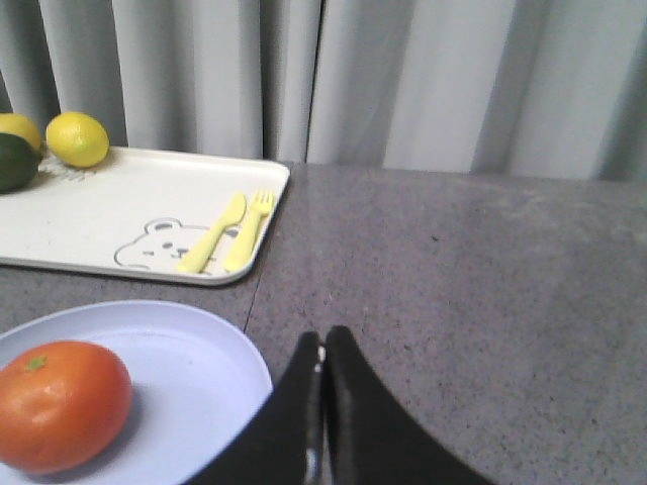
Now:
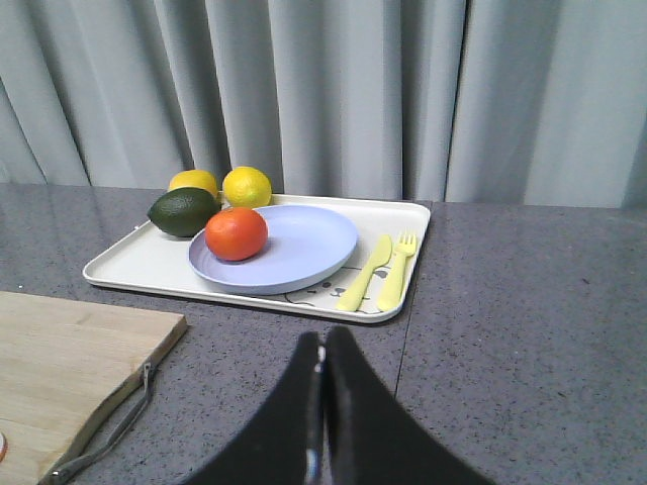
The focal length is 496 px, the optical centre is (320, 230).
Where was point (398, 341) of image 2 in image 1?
[245, 302]
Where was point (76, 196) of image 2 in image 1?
out of view
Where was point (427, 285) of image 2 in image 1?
[281, 244]
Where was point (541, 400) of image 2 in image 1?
[387, 355]
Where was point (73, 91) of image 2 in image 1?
out of view
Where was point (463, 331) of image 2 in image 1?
[315, 290]
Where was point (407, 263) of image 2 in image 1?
[261, 222]
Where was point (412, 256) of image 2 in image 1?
[267, 215]
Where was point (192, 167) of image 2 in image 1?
[12, 113]
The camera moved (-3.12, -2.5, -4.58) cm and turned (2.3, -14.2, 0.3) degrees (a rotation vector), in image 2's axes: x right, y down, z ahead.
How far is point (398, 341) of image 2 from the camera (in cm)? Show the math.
Match in image 1: (245, 302)
Lens distortion: small
Corrected for the turn = (245, 302) rotated by (-2.3, 14.2, -0.3) degrees = (369, 322)
Parallax in x = 369 - 398 = -29 px
Pixels from centre = 369 - 320 = 49 px
Depth = (focal length · move right - pixels from centre · move ahead) / parallax = (496 · (-3.12) - 49 · (-4.58)) / (-29) = (-1547.52 - (-224.42)) / (-29) = -1323.1 / (-29) = 45.6 cm
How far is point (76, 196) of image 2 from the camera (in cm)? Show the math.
Match in image 1: out of view, so can't triangulate
Depth by eye ≈ 84.7 cm
